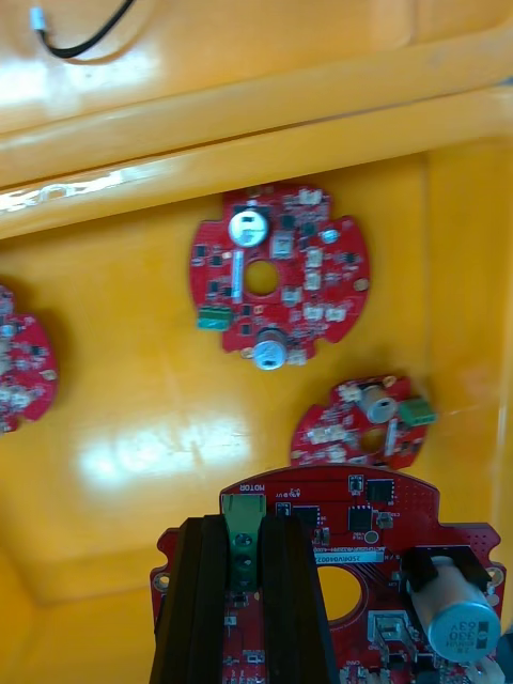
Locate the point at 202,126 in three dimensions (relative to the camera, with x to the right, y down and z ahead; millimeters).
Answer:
(-14, -64, 131)

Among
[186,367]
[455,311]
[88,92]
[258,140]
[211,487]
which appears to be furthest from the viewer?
[211,487]

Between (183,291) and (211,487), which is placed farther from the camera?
(211,487)

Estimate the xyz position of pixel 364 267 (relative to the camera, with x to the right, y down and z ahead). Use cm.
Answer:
(5.8, -3.1, 20.5)

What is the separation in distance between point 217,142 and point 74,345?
145 mm

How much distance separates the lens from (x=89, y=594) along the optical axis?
0.315m

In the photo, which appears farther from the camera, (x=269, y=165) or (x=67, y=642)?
(x=67, y=642)

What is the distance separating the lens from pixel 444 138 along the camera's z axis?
0.136 m

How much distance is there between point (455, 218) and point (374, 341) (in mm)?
78

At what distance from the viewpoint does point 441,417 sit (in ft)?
0.812

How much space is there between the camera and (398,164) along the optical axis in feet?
0.655

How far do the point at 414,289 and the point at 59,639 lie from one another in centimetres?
33.9

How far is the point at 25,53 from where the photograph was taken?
175 millimetres

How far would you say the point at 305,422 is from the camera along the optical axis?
24.1cm

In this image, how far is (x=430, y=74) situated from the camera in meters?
0.128

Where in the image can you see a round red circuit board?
(353,556)

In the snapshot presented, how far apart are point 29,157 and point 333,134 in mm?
98

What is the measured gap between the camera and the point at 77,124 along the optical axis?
13.0 centimetres
